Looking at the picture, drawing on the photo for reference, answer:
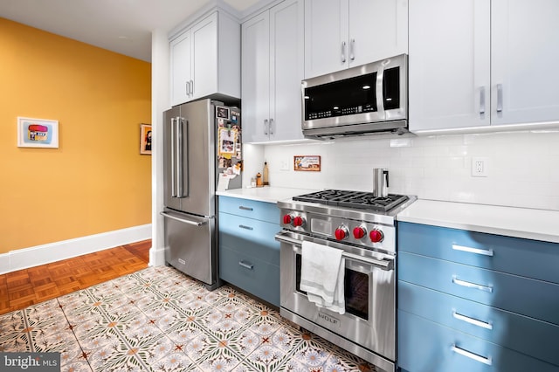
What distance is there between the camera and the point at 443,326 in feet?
4.30

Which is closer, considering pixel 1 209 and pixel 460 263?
pixel 460 263

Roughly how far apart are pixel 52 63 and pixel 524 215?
472cm

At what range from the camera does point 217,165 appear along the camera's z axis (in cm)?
251

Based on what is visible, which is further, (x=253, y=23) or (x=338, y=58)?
(x=253, y=23)

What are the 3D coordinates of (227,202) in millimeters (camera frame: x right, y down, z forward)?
(-480, 149, 2426)

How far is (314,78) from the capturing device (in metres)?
2.07

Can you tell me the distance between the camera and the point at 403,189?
6.68ft

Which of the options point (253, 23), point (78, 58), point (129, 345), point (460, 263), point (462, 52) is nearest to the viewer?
point (460, 263)

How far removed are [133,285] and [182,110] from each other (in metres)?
1.84

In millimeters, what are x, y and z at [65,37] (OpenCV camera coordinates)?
(-2655, -1844, 3254)

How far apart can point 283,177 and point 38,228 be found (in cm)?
302

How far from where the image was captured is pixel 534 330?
3.61 ft

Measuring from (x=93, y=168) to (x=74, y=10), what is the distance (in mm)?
1864

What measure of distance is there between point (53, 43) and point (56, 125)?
982 mm

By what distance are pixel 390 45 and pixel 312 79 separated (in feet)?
1.95

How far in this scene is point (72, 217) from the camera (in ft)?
11.2

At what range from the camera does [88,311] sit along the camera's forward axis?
7.15 feet

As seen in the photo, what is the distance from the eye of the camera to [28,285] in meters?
2.64

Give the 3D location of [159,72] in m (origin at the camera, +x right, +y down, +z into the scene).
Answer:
(-1.40, -1.33, 3.06)

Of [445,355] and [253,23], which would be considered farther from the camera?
[253,23]

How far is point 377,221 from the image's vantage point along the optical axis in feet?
4.73

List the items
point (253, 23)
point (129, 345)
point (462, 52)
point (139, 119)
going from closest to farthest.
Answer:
point (462, 52) → point (129, 345) → point (253, 23) → point (139, 119)
